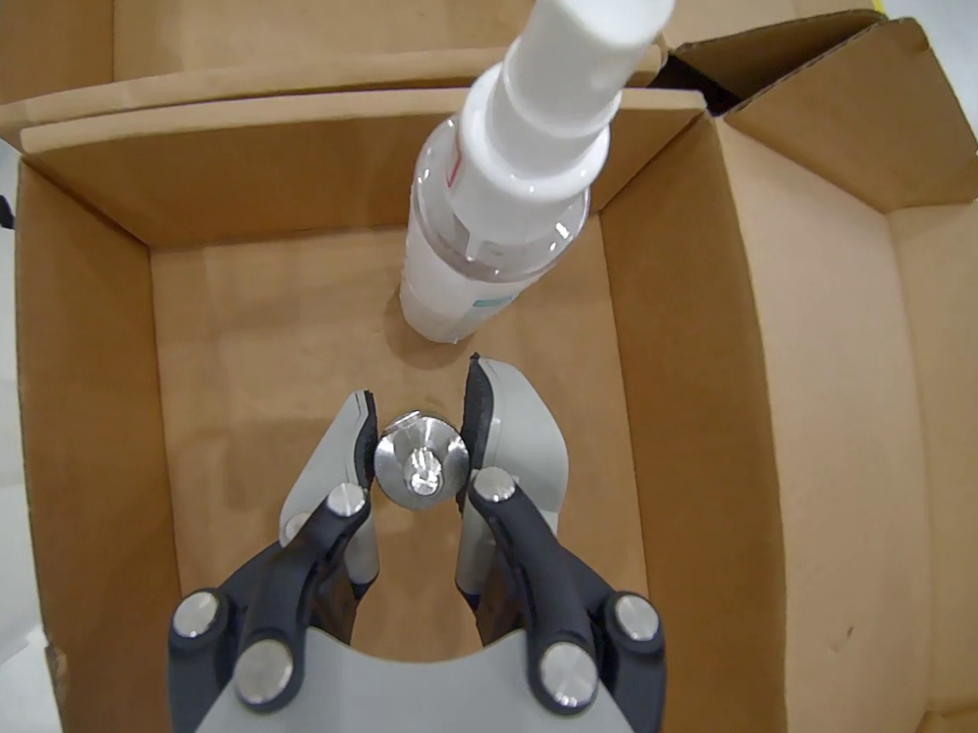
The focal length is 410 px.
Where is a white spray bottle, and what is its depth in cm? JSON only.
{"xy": [503, 177], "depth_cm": 6.8}
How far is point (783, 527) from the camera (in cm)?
12.5
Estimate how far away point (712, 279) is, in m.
0.139
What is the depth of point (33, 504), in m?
0.103
